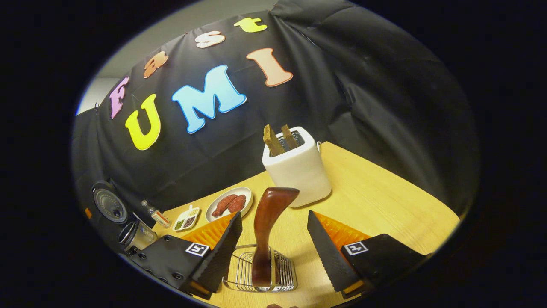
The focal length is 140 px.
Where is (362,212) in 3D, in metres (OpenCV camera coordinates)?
(0.184, 0.131, 0.225)

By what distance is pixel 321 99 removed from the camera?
2.212 ft

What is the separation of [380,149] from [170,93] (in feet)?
3.839

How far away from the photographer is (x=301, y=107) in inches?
27.07

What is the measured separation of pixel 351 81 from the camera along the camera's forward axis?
0.534 metres

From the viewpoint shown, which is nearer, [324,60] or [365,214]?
[365,214]

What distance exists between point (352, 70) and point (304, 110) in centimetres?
38.4

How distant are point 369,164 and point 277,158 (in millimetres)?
298

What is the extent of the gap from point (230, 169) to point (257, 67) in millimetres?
637

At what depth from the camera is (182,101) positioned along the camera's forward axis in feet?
1.776

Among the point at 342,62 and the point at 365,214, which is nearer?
the point at 365,214

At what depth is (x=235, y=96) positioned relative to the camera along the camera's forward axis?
1.965ft

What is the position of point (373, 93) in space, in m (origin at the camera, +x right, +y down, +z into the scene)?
(0.469, -0.346, 0.462)

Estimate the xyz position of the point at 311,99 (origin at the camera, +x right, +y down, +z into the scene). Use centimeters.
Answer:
(19.9, -36.1, 67.8)

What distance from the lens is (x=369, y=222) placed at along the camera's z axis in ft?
0.634

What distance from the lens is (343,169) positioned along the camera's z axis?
15.60 inches

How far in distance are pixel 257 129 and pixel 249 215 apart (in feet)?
1.500

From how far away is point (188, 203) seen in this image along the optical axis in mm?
660

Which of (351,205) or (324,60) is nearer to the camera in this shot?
(351,205)

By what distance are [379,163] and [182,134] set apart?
1.044 metres

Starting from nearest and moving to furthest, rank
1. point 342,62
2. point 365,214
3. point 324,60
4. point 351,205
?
point 365,214, point 351,205, point 342,62, point 324,60

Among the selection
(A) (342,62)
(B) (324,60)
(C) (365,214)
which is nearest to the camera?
(C) (365,214)

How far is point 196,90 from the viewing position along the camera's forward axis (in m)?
0.546
